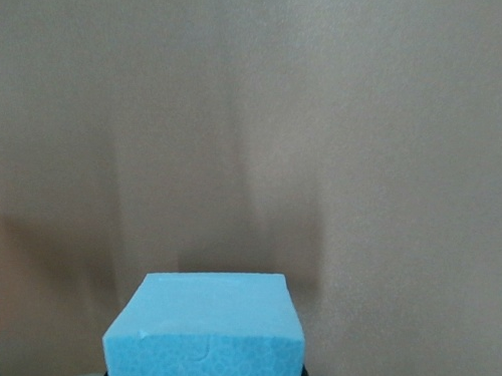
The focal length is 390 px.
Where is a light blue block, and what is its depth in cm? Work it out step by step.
Location: (204, 348)
Edge pixels: (107, 366), (301, 366)
Size in the image = 301 - 107 = 194 px
Physical size ≈ 5.6 cm
Depth = focal length × physical size / size in the image = 390 × 5.6 / 194 = 11.3 cm
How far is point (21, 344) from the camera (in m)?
0.190
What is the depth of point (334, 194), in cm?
16.9
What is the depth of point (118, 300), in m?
0.183
